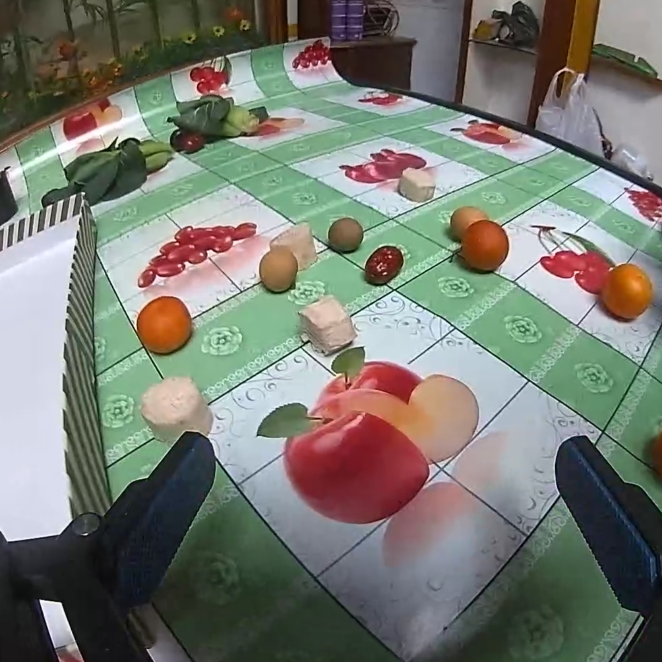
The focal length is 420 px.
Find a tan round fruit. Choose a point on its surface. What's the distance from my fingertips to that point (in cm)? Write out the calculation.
Where the fingertips would meet: pixel (382, 437), depth ≈ 13.1 cm
Tan round fruit: pixel (278, 269), depth ≈ 21.7 cm
Ahead = object depth - fingertip depth = 21.7 - 13.1 = 8.6 cm
Right of the fingertips ≈ -5.6 cm
Down from the fingertips ≈ -6.7 cm
Total distance = sqrt(ahead^2 + right^2 + down^2) = sqrt(8.6^2 + (-5.6)^2 + (-6.7)^2) = 12.3 cm
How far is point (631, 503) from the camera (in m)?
0.069
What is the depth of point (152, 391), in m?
0.148
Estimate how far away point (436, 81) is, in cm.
145.6
